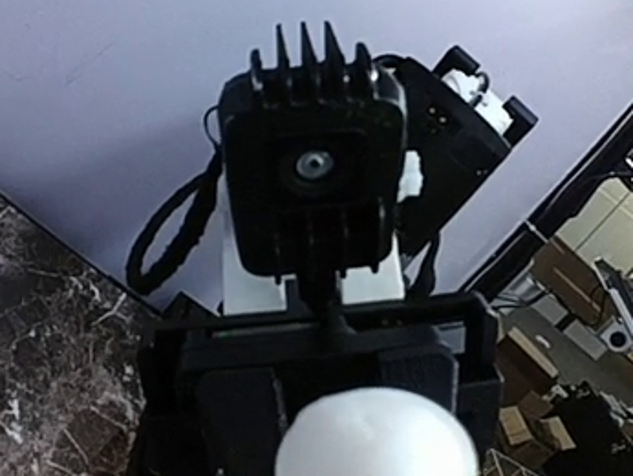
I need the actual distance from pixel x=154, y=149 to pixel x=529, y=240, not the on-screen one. roughly 47 cm
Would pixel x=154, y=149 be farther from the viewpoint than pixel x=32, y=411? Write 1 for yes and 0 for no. 1
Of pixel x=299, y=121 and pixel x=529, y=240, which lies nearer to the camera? That would be pixel x=299, y=121.
